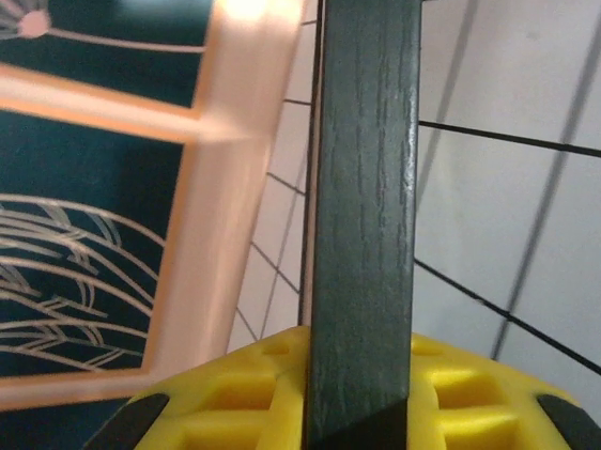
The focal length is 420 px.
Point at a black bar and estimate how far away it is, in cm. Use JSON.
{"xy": [357, 393], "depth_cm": 6.3}
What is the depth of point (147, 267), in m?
0.533
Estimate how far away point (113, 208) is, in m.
0.498
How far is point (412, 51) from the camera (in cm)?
6.8
